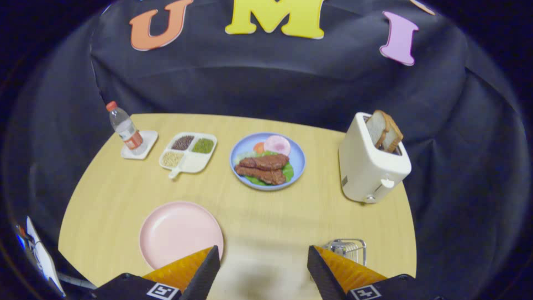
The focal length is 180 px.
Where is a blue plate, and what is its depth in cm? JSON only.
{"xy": [244, 146], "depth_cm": 51.8}
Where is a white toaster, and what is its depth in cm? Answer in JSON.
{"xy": [374, 168], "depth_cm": 32.4}
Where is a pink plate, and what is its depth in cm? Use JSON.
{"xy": [180, 230], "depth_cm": 35.5}
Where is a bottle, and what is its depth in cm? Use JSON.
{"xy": [129, 132], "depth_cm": 39.8}
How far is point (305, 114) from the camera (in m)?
0.718
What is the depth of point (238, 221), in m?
0.394
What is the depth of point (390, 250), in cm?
34.2
